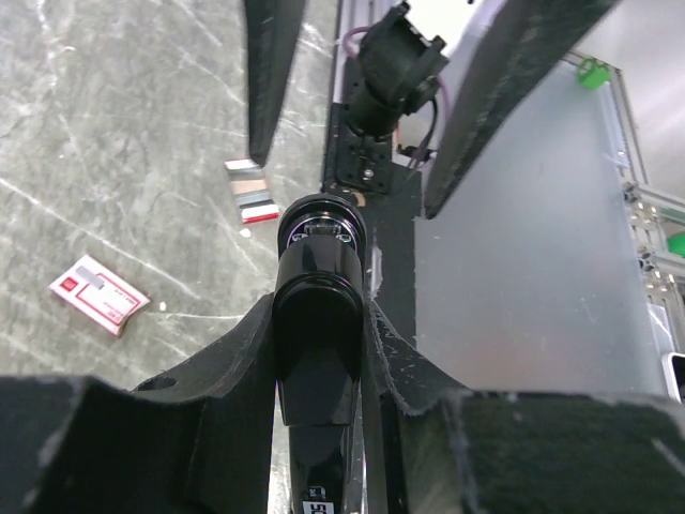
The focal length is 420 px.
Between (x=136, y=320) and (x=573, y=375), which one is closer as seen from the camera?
(x=136, y=320)

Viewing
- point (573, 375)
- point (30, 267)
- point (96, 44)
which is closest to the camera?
point (30, 267)

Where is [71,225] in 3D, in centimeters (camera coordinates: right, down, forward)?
(-23.9, -3.0, 36.8)

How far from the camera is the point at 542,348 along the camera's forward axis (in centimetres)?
50.4

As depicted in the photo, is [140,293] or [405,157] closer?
[140,293]

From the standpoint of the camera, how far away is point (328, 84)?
0.533 metres

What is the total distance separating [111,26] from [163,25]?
0.054m

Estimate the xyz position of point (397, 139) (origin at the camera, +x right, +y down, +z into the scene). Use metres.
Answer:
(0.073, -0.155, 0.540)

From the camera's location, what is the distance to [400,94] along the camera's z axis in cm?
41.3

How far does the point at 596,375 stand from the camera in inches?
20.49

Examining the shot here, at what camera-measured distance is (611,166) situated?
69.4 cm

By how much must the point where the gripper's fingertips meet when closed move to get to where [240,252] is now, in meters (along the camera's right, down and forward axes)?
(-0.094, -0.025, 0.265)

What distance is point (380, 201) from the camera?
1.614 ft

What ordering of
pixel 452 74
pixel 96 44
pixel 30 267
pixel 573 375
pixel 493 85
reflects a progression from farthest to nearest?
pixel 452 74 → pixel 573 375 → pixel 96 44 → pixel 30 267 → pixel 493 85

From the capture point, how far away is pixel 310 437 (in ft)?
0.452

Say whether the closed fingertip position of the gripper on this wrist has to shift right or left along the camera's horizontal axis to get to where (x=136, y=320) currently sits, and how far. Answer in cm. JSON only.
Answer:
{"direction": "left", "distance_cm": 17.1}

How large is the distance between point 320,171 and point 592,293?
0.406 meters

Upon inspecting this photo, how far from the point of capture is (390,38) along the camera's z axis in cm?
39.2

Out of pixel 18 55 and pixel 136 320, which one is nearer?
pixel 136 320

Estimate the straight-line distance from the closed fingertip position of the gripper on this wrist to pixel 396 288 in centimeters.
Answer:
31.6

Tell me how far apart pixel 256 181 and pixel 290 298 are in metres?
0.348

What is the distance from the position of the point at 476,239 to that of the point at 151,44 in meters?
0.443

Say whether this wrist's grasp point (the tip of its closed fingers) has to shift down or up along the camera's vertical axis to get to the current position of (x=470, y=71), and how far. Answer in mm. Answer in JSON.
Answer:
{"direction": "up", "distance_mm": 78}

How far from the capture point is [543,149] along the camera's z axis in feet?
2.103

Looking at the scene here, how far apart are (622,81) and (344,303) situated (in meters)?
0.948

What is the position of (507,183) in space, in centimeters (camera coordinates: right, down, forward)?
(23.3, -10.6, 58.4)

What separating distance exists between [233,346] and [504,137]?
617mm
